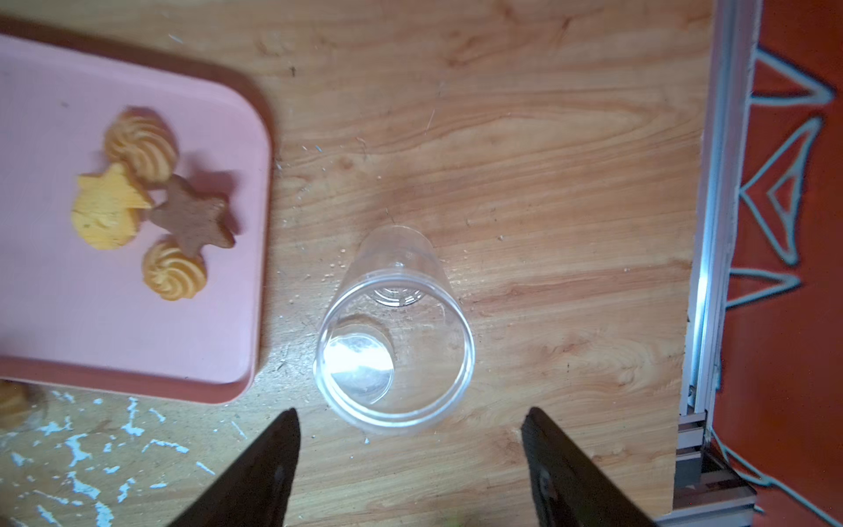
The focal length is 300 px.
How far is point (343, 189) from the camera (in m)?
0.211
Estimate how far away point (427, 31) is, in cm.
19.0
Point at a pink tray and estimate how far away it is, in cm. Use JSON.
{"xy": [91, 341], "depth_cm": 22.9}
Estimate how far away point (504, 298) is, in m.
0.237
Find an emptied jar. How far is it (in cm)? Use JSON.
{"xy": [396, 328], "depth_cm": 23.8}
